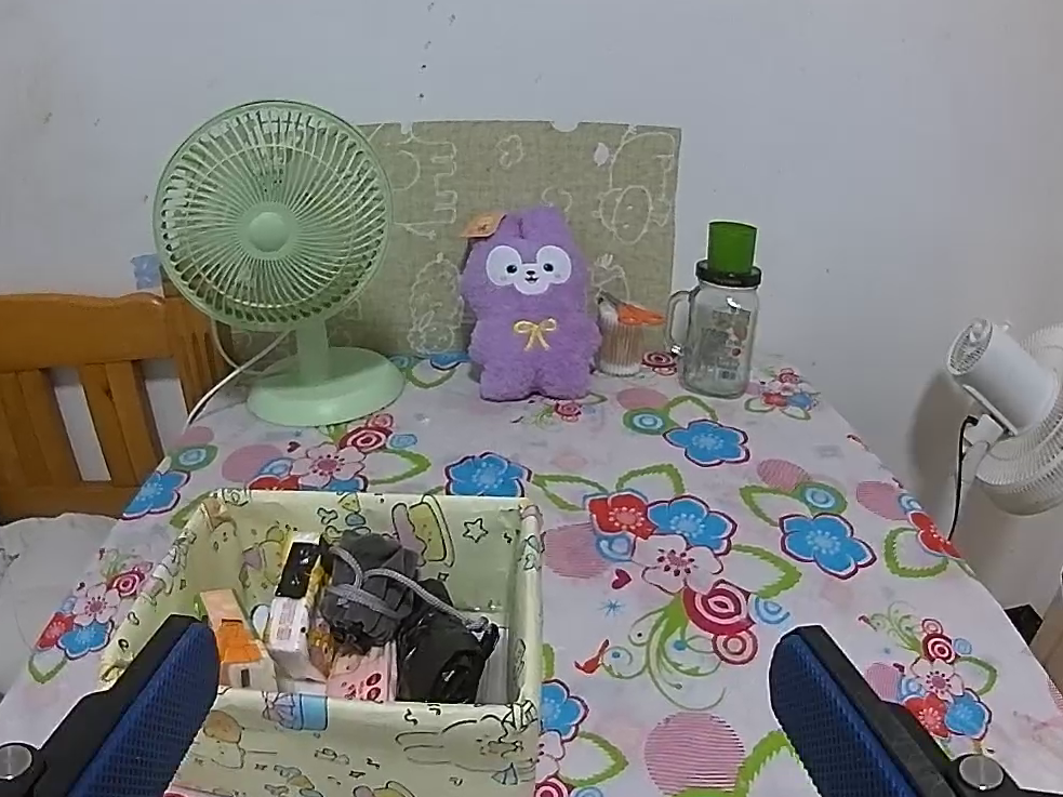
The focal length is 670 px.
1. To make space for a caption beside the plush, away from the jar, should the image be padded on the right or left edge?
Left
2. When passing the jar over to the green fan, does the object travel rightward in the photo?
No
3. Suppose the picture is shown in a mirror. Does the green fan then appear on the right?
Yes
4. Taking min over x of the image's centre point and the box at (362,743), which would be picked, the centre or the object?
The object
